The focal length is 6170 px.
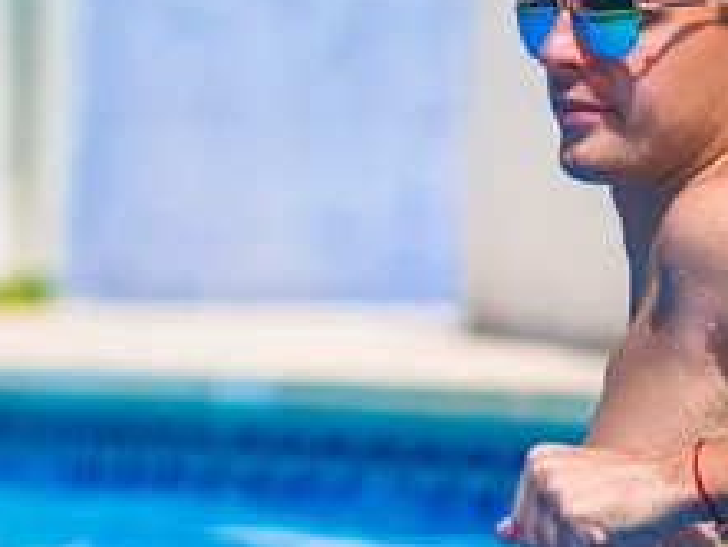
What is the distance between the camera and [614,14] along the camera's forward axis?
17.7 feet

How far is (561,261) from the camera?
731 inches

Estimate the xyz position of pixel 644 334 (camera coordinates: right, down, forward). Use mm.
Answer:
(255, 55, 5619)

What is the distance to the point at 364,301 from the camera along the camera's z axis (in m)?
24.5

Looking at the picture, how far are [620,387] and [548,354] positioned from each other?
1158 centimetres

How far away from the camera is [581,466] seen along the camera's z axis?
5329 millimetres

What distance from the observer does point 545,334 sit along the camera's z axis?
18903 millimetres

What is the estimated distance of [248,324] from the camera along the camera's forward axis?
2083 centimetres

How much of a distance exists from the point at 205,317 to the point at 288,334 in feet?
8.14

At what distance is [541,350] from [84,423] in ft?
9.88

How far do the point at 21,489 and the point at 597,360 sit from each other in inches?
93.4

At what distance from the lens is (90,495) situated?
14.0 meters

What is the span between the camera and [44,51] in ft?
110

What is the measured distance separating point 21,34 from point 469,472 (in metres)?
20.7

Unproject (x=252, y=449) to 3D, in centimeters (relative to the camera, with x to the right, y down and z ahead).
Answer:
(-26, 40, 1412)

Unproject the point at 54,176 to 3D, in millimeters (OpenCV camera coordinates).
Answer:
(-1666, -523, 33183)

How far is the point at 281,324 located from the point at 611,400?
49.6 feet

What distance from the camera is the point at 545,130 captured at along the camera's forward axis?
63.3 ft
